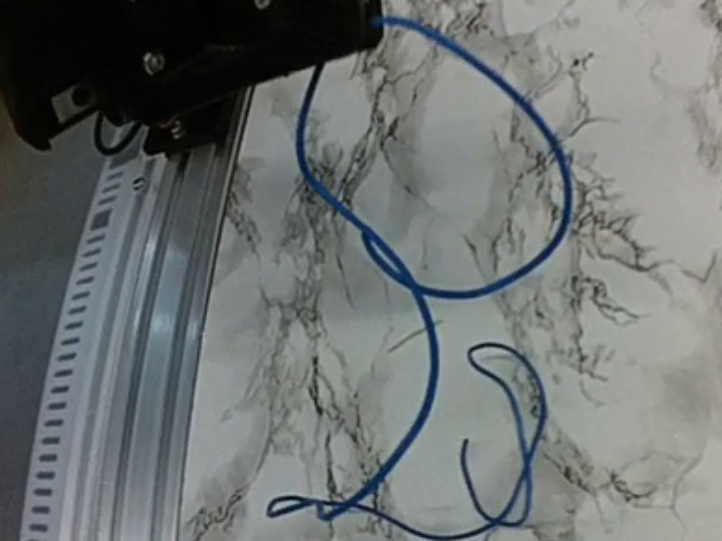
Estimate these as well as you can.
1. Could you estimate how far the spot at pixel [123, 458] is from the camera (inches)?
13 inches
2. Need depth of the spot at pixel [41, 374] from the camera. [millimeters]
388 millimeters
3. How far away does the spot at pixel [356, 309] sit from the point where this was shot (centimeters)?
31 centimeters
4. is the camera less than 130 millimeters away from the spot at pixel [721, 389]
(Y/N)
N
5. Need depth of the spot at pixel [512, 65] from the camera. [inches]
14 inches
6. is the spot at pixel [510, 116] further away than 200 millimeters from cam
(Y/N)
Y
